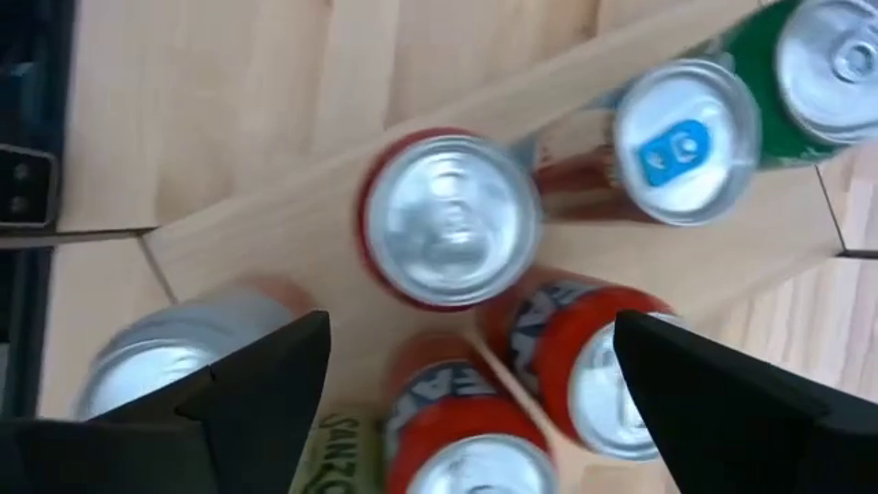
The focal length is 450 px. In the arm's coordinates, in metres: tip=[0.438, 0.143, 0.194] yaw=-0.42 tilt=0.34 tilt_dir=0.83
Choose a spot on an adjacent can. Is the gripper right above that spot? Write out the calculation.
Adjacent can: at (449, 217)
Spot straight below the gripper: (458, 304)
Offset right in the image ≈ -0.003 m
Offset up in the image ≈ 0.027 m
Image right, in the arm's axes = (cos(yaw), sin(yaw)) = (cos(-0.42), sin(-0.42)) = (0.913, -0.408)
Image up, in the arm's axes = (-sin(yaw), cos(yaw)) = (0.408, 0.913)
Move = offset right × image right + offset up × image up = -0.003 × (0.913, -0.408) + 0.027 × (0.408, 0.913) = (0.008, 0.026) m
Goal = tip + move = (0.438, 0.143) + (0.008, 0.026) = (0.446, 0.169) m
Length of the move = √(0.008² + 0.026²) = 0.027 m
Lined up (within 0.02 m)? 0.027 ≥ 0.02, so no
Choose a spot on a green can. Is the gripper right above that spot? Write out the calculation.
Green can: at (339, 464)
Spot straight below the gripper: (458, 304)
Offset right in the image ≈ -0.044 m
Offset up in the image ≈ -0.084 m
Image right, in the arm's axes = (cos(yaw), sin(yaw)) = (cos(-0.42), sin(-0.42)) = (0.913, -0.408)
Image up, in the arm's axes = (-sin(yaw), cos(yaw)) = (0.408, 0.913)
Move = offset right × image right + offset up × image up = -0.044 × (0.913, -0.408) + (-0.084) × (0.408, 0.913) = (-0.074, -0.059) m
Goal = tip + move = (0.438, 0.143) + (-0.074, -0.059) = (0.364, 0.084) m
Length of the move = √((-0.074)² + (-0.059)²) = 0.095 m
Lined up (within 0.02 m)? 0.095 ≥ 0.02, so no
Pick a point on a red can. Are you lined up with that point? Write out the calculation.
Red can: at (546, 323)
Spot straight below the gripper: (458, 304)
Offset right in the image ≈ 0.039 m
Offset up in the image ≈ -0.013 m
Image right, in the arm's axes = (cos(yaw), sin(yaw)) = (cos(-0.42), sin(-0.42)) = (0.913, -0.408)
Image up, in the arm's axes = (-sin(yaw), cos(yaw)) = (0.408, 0.913)
Move = offset right × image right + offset up × image up = 0.039 × (0.913, -0.408) + (-0.013) × (0.408, 0.913) = (0.030, -0.028) m
Goal = tip + move = (0.438, 0.143) + (0.030, -0.028) = (0.468, 0.115) m
Length of the move = √(0.030² + (-0.028)²) = 0.041 m
Lined up (within 0.02 m)? 0.041 ≥ 0.02, so no
